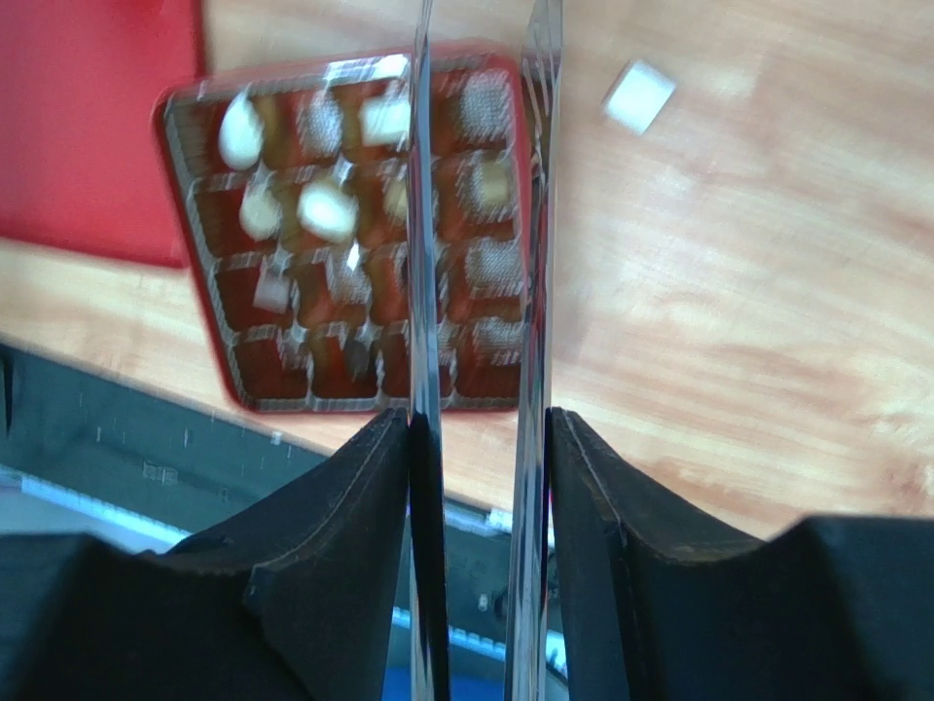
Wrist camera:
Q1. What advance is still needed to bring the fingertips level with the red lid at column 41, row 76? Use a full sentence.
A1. To be level with the red lid at column 41, row 76, the gripper must still advance 0.274 m.

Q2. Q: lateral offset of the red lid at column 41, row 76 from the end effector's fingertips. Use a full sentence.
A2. Taken left-right from the claw, the red lid at column 41, row 76 is located 0.257 m left.

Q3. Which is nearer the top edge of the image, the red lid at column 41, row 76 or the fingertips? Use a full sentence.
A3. The red lid at column 41, row 76 is closer to the top edge than the fingertips.

